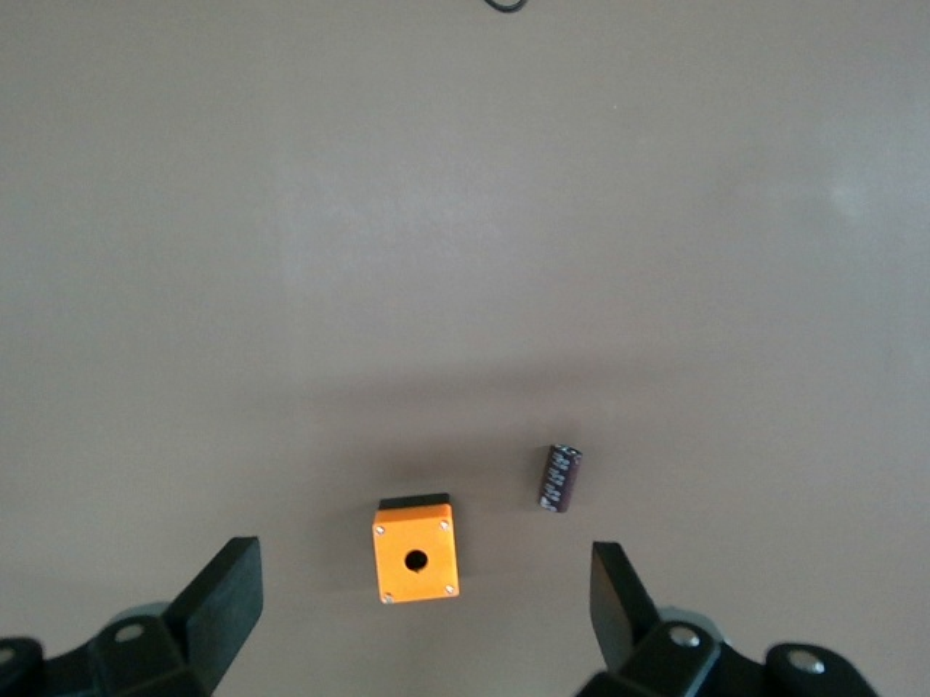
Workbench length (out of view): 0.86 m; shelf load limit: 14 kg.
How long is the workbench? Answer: 0.86 m
If the end effector travels 0.9 m straight along where it's pointed, does it stop short of the spot seen at (563, 477)? True or false? Answer: False
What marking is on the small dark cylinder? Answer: It has pale printed lettering along its side.
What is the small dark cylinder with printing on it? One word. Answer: Capacitor
If I wanted my jaws lined up with the spot seen at (563, 477), how far would I slide sideways? Measure in m. Just the number. Use signs: + is left. Answer: -0.108
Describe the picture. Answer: An orange box with a black base and a round hole, and a small dark printed cylinder, lie on a plain greyish surface between two black gripper fingers.
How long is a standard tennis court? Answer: A standard tennis court is about 23.77 metres long.
